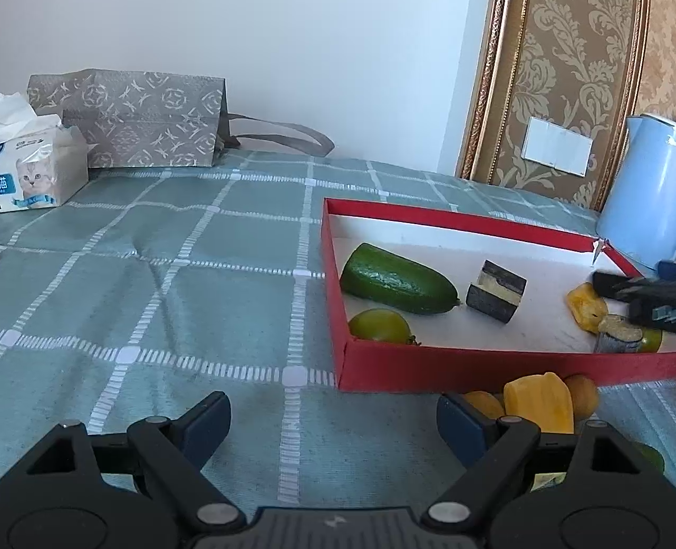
Tell me which of the blue kettle at (655,190) and the dark cut stub at (495,291) sits nearer to the lens.
(A) the blue kettle
(B) the dark cut stub
(B)
I need to know which is nearer the camera, the tissue box at (20,179) or the grey bag at (144,121).
(A) the tissue box
(B) the grey bag
(A)
Let me know the depth of the green cucumber at (399,280).
(A) 92.7 centimetres
(B) 24.1 centimetres
(C) 181.7 centimetres
(D) 47.3 centimetres
(B)
